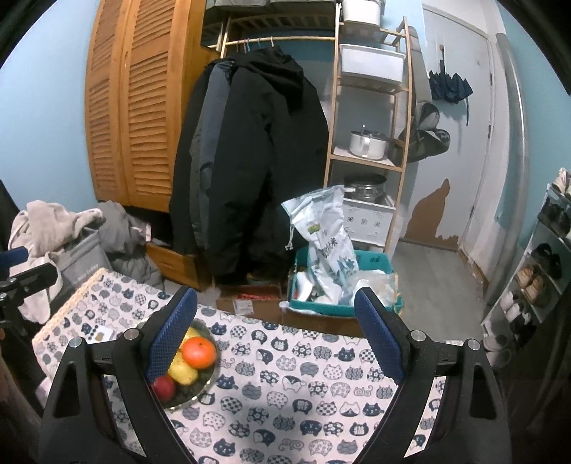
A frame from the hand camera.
From this vantage point, how far off is the point at [146, 171]? Around 31.6 inches
Would the point at [272, 228] be more than 70 inches from the camera in this shot? No
How far does the point at [181, 212] lie from the point of view of this shot? Around 28.9 inches
Tell me the distance from the viewpoint to the point at [448, 157]. Around 47.0 inches
Checking: how far is the point at [326, 91] from my camera right now? Around 35.2 inches
Depth of the point at [221, 94] from the viewer? Around 23.0 inches
Find the distance between the point at [378, 325] and the camera. Around 3.2 inches
If I drew a straight line from the point at [378, 325] to the point at [272, 228], how long would it be? Around 26.0 inches
